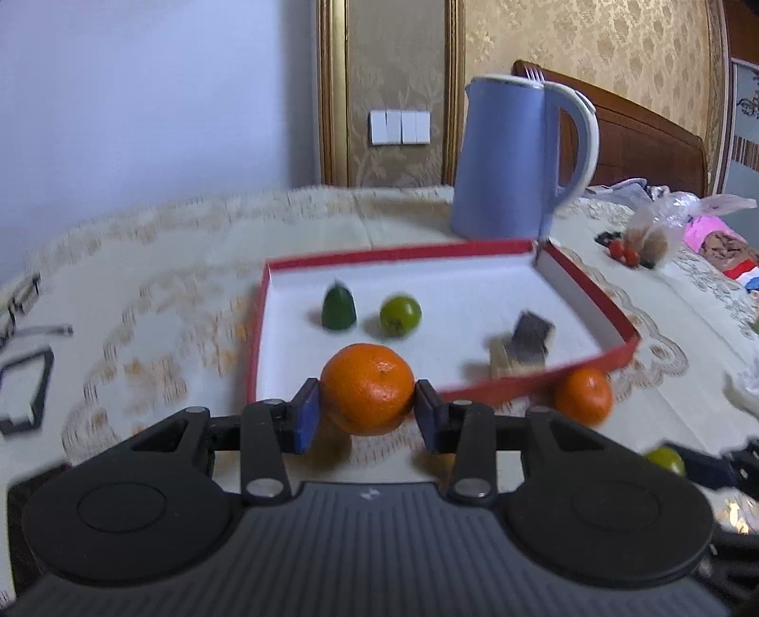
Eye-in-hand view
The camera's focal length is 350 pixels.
**Question:** To centre the plastic bag at [654, 232] in a zoomed-in view, which direction should the image itself be dragged, right or left?
Options: right | left
**Answer:** left

**Question:** Raising the minimum range of a depth filter until one of the orange at [367, 382] or the dark green fruit at [338, 309] is dropped, which goes first?
Options: the orange | the dark green fruit
**Answer:** the orange

